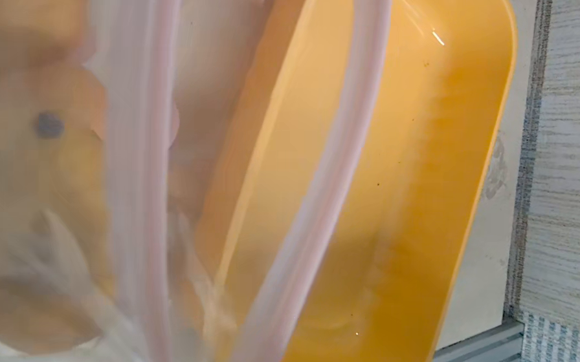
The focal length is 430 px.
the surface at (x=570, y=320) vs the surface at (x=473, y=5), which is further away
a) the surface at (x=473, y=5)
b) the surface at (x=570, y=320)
b) the surface at (x=570, y=320)

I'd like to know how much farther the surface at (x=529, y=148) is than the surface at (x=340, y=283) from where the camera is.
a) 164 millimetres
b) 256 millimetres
b) 256 millimetres

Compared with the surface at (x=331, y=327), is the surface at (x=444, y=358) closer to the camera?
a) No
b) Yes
a) No

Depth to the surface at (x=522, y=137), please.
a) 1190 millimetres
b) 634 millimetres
b) 634 millimetres

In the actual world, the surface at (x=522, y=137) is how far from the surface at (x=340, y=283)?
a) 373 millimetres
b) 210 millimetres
a) 373 millimetres

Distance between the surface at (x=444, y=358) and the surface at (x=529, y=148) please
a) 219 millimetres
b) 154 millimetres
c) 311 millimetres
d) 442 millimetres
c) 311 millimetres

